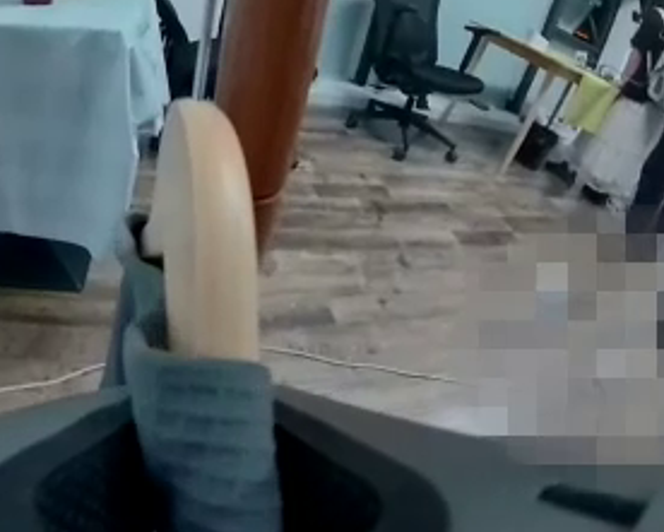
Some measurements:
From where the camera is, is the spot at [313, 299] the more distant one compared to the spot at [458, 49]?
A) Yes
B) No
B) No

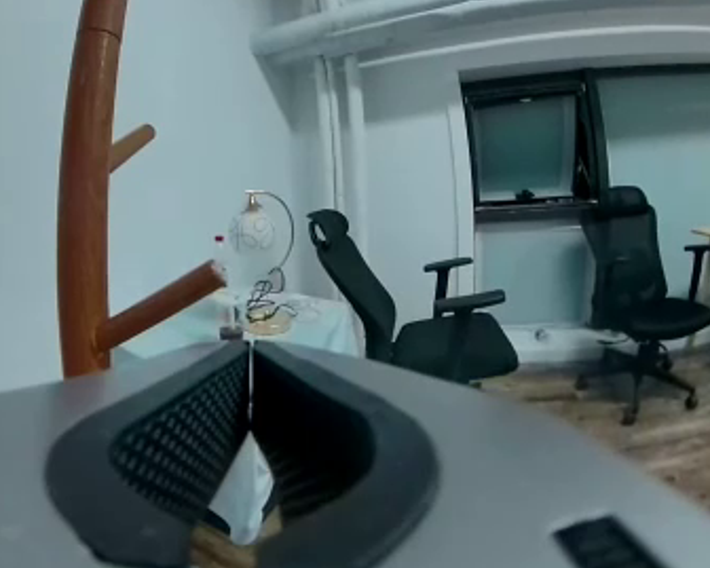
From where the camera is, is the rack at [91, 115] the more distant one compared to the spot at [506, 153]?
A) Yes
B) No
B) No

